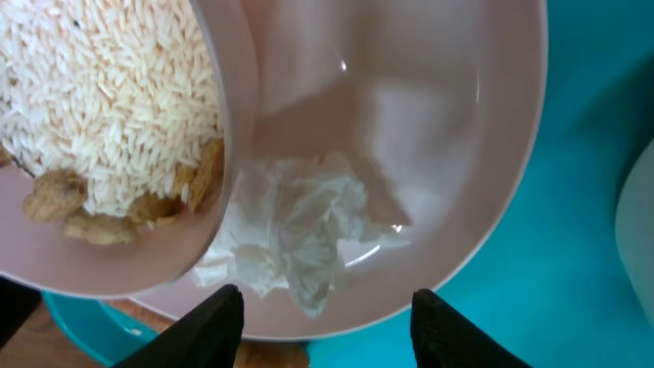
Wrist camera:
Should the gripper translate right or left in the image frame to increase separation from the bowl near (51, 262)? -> right
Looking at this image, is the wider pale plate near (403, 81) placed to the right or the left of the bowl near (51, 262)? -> right
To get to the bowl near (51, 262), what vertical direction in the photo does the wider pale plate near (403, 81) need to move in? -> down
